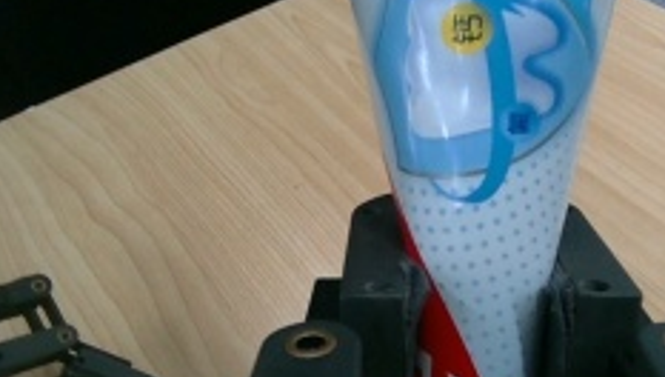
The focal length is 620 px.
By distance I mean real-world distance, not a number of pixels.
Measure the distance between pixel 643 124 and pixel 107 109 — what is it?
13.20 inches

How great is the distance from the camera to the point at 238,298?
304mm

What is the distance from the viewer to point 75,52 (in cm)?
119.8

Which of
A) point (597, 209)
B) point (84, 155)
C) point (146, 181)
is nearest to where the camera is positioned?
point (597, 209)

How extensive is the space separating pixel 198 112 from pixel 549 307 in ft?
1.163

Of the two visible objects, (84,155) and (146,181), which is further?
(84,155)

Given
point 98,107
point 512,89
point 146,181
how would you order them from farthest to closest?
point 98,107 → point 146,181 → point 512,89

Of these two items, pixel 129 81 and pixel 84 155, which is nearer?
pixel 84 155

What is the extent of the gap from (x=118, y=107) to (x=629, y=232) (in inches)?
12.70

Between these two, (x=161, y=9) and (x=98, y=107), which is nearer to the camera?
(x=98, y=107)

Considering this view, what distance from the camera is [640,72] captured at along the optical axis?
372 millimetres

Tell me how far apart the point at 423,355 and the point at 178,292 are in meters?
0.249

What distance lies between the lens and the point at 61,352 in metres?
0.248

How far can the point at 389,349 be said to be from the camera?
0.074 metres

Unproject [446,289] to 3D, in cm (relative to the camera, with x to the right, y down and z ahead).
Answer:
(1.5, 1.3, 7.8)

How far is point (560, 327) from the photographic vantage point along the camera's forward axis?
72mm

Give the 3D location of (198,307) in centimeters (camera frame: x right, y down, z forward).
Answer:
(-6.3, 5.7, 30.5)

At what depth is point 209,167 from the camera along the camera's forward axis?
1.216 ft

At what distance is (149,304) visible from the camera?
0.311 metres

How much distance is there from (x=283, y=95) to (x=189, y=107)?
61 millimetres

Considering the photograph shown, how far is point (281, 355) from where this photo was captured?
0.068 m

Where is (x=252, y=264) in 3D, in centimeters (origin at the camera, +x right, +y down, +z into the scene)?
(-3.9, 3.8, 31.6)

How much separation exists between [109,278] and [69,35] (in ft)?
3.197
